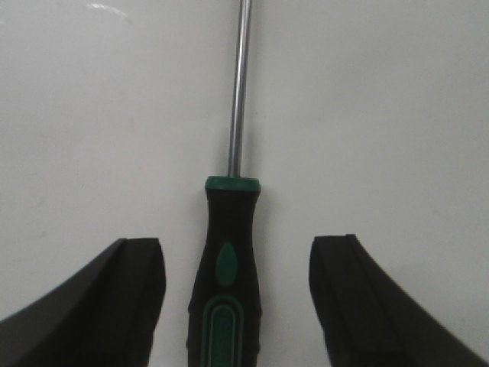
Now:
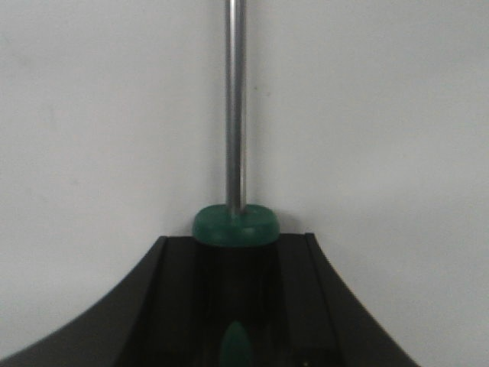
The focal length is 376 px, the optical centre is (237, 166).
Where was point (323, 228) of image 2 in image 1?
[308, 211]
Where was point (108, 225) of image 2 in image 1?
[167, 200]
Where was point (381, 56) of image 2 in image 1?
[344, 101]
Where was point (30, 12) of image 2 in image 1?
[137, 69]
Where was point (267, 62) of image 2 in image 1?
[273, 101]
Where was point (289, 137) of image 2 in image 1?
[286, 148]
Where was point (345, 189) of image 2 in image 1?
[323, 185]
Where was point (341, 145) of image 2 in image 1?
[320, 155]
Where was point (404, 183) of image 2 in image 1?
[362, 182]
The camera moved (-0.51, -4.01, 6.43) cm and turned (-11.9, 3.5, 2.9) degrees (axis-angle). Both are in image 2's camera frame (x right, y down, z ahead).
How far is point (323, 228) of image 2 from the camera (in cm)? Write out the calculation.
Same point in image 1: (308, 211)
Lens distortion: small
Corrected for the turn = (308, 211) rotated by (11.9, -3.5, -2.9) degrees = (284, 130)
Disparity in y = 130 - 228 = -98 px
Pixels from centre = 130 - 166 = -36 px
Depth = (focal length · move down - pixels from centre · move ahead) / disparity = (376 · (-4.01) - (-36) · 6.43) / (-98) = (-1507.76 - (-231.48)) / (-98) = -1276.28 / (-98) = 13.0 cm
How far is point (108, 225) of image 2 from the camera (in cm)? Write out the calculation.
Same point in image 1: (167, 200)
Lens distortion: small
Corrected for the turn = (167, 200) rotated by (11.9, -3.5, -2.9) degrees = (143, 126)
Disparity in y = 126 - 225 = -99 px
Pixels from centre = 126 - 166 = -40 px
Depth = (focal length · move down - pixels from centre · move ahead) / disparity = (376 · (-4.01) - (-40) · 6.43) / (-99) = (-1507.76 - (-257.2)) / (-99) = -1250.56 / (-99) = 12.6 cm
